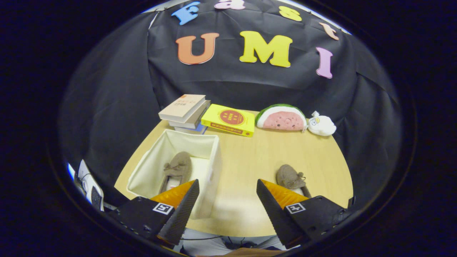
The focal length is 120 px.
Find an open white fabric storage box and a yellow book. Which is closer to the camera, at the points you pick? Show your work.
Open white fabric storage box: at (211, 157), depth ≈ 27.1 cm
Yellow book: at (230, 119), depth ≈ 58.8 cm
Depths: 27.1 < 58.8
Closer: open white fabric storage box
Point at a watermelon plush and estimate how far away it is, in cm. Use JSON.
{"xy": [282, 117], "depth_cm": 56.3}
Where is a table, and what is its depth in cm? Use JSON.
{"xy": [257, 157], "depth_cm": 46.5}
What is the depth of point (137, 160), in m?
0.376
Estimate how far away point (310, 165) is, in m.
0.412
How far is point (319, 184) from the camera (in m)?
0.322
